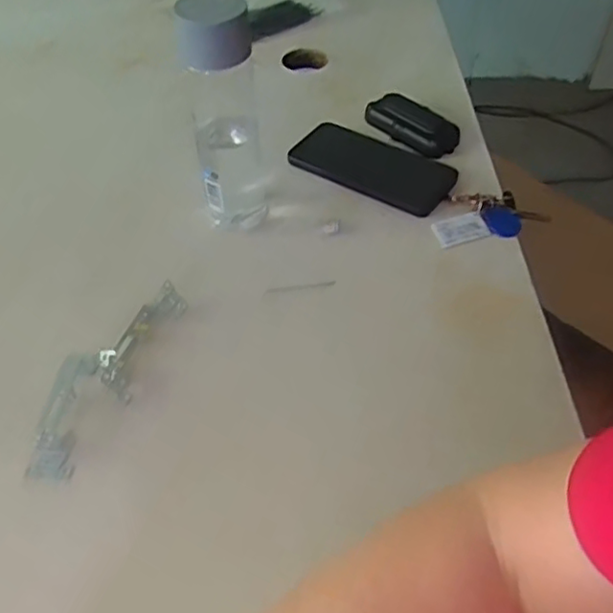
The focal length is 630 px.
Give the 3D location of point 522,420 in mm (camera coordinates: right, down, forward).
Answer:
(164, 86, 477)

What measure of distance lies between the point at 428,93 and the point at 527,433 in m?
0.400

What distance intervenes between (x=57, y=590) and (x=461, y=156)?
0.533 metres

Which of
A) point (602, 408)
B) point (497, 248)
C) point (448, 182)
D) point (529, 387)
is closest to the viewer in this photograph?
point (529, 387)

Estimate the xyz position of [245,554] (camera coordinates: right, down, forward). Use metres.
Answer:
(-0.041, 0.168, 0.426)

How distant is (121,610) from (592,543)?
29.3 cm

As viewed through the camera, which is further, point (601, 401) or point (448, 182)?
point (601, 401)

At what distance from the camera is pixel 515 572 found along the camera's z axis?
317 mm

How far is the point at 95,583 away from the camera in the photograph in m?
0.415

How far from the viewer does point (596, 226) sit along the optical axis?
115.8 centimetres

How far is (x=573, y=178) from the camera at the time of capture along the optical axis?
1.880 meters

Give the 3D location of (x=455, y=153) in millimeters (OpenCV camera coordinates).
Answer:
(157, -161, 663)

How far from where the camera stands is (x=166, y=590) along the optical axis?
416 mm

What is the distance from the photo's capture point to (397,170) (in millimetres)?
653

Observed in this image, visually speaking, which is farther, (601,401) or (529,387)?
(601,401)

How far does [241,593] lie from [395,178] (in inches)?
16.85

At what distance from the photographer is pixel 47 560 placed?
0.416 metres

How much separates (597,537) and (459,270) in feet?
0.969

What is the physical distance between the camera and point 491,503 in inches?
13.30

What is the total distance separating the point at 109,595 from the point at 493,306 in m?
0.360

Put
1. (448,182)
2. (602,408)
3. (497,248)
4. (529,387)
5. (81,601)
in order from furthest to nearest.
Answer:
1. (602,408)
2. (448,182)
3. (497,248)
4. (529,387)
5. (81,601)

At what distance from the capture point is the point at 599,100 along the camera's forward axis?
2.367m
